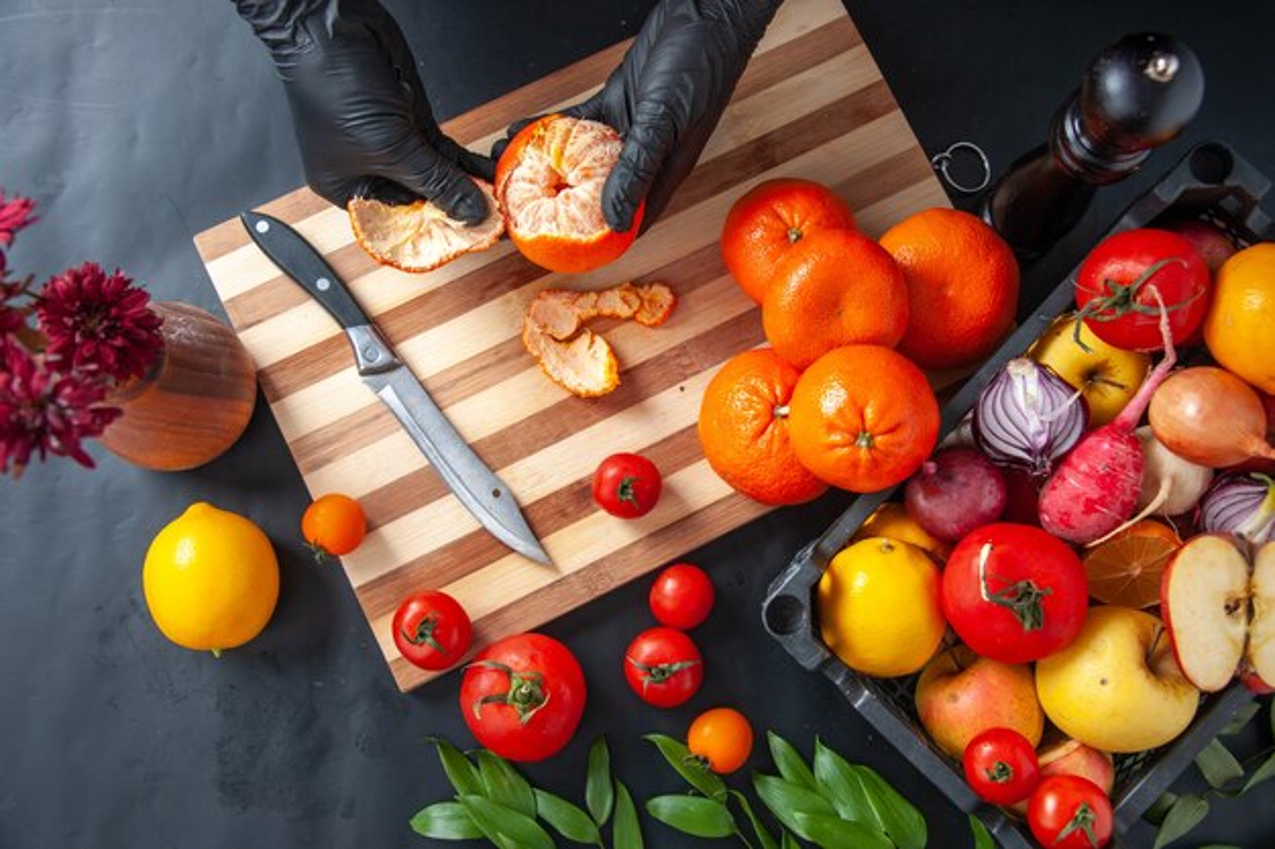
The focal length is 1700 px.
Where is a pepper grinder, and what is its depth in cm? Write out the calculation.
Location: (1096, 139)
Opposite edges: (1005, 239), (1186, 45)
Apparent size = sqrt((1186 - 1005)^2 + (239 - 45)^2) = 265 px
Physical size ≈ 12.5 cm
Distance = focal length * physical size / apparent size = 1700 * 12.5 / 265 = 80.2 cm
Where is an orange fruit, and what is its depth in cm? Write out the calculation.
Location: (954, 286)
Opposite edges: (941, 208), (966, 365)
Apparent size = sqrt((966 - 941)^2 + (365 - 208)^2) = 159 px
Physical size ≈ 7.9 cm
Distance = focal length * physical size / apparent size = 1700 * 7.9 / 159 = 84.5 cm
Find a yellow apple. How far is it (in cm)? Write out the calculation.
Location: (1117, 683)
Opposite edges: (1039, 660), (1194, 709)
Apparent size = sqrt((1194 - 1039)^2 + (709 - 660)^2) = 163 px
Physical size ≈ 7.5 cm
Distance = focal length * physical size / apparent size = 1700 * 7.5 / 163 = 78.2 cm
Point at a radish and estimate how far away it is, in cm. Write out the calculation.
Location: (1104, 467)
Opposite edges: (1064, 538), (1168, 314)
Apparent size = sqrt((1168 - 1064)^2 + (538 - 314)^2) = 247 px
Physical size ≈ 11.4 cm
Distance = focal length * physical size / apparent size = 1700 * 11.4 / 247 = 78.5 cm
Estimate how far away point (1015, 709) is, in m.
0.815
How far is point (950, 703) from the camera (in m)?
0.830
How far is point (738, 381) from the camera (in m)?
0.836
